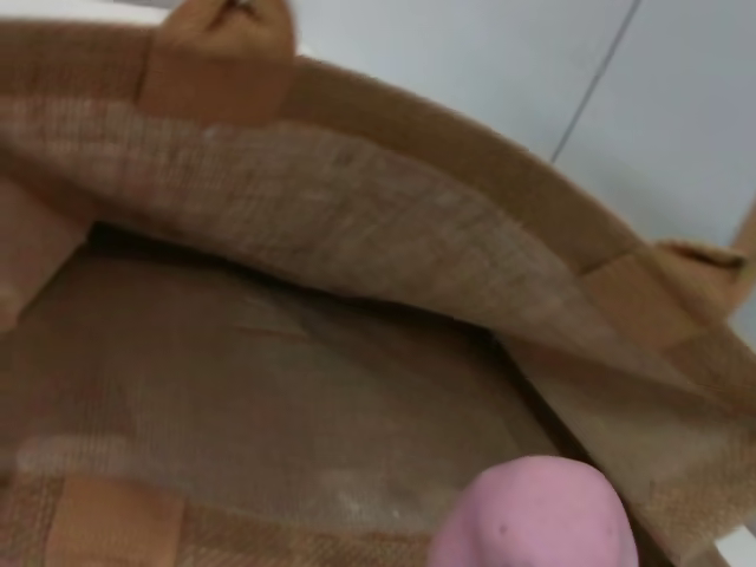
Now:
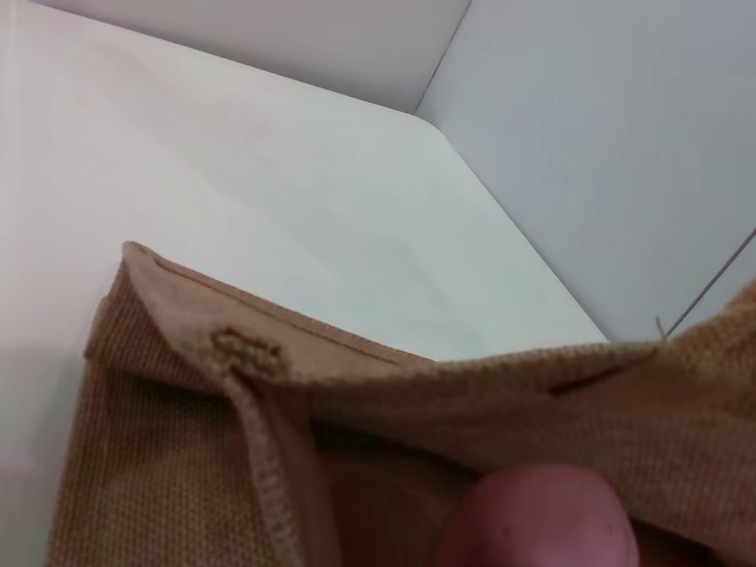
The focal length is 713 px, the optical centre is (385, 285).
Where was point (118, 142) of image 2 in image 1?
out of view
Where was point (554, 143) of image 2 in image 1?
[402, 34]
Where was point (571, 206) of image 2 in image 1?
[427, 95]
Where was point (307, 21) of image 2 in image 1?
out of view
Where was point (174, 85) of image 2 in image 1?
out of view
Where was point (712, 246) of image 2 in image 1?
[553, 110]
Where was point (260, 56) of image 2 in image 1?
out of view
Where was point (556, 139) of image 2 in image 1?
[404, 30]
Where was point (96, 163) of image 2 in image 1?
out of view
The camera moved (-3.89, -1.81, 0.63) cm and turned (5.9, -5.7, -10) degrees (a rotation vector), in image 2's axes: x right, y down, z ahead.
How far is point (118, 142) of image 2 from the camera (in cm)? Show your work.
Match in image 1: out of view, so can't triangulate
Depth by eye ≈ 45.0 cm
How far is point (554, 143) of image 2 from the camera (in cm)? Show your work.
Match in image 1: (402, 34)
Lens distortion: small
With the camera's turn undone = (402, 34) rotated by (-5.9, 5.7, 10) degrees = (508, 124)
Parallax in x = 508 - 554 = -46 px
Pixels from centre = 508 - 385 = 123 px
Depth = (focal length × move right - pixels from centre × move ahead) / parallax = (713 × (-3.89) - 123 × 0.63) / (-46) = (-2773.57 - 77.49) / (-46) = -2851.06 / (-46) = 62.0 cm
